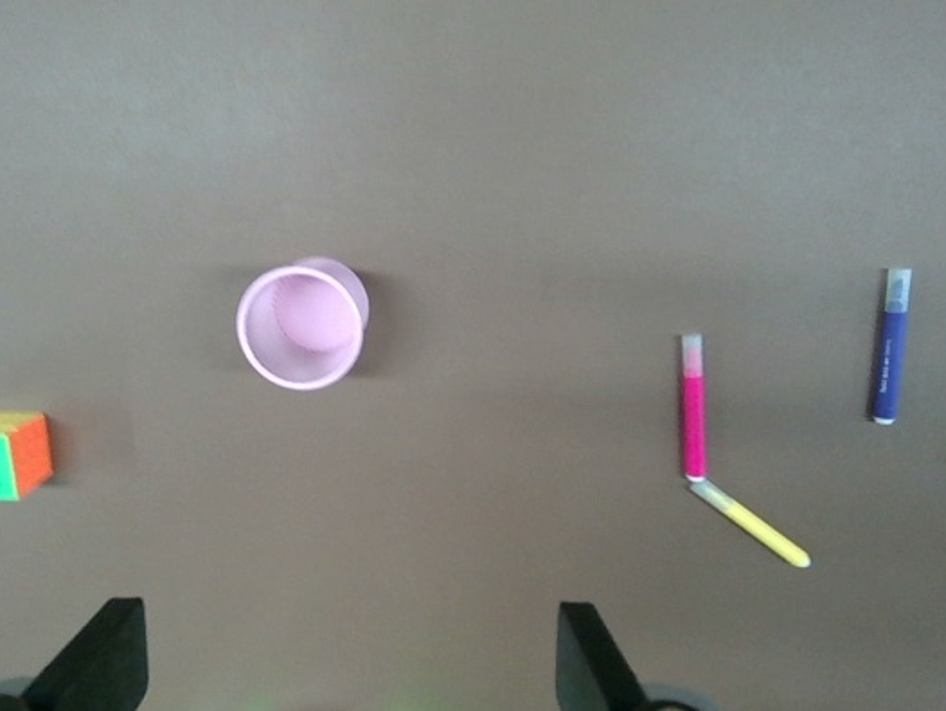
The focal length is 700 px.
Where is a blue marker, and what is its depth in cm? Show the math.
Pixel: (891, 351)
Endpoints: (883, 424), (901, 268)
Size in the image = sqrt((901 - 883)^2 + (424 - 268)^2) = 157 px
Physical size: about 13.0 cm
Distance from the camera = focal length * physical size / size in the image = 700 * 13.0 / 157 = 58.0 cm
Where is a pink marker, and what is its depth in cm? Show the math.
Pixel: (691, 342)
Endpoints: (692, 333), (695, 481)
Size in the image = sqrt((695 - 692)^2 + (481 - 333)^2) = 148 px
Physical size: about 13.0 cm
Distance from the camera = focal length * physical size / size in the image = 700 * 13.0 / 148 = 61.5 cm
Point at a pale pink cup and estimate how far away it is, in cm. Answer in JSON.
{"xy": [304, 312], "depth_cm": 59.5}
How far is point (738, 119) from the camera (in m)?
0.537
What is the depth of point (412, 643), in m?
0.681
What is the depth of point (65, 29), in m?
0.547
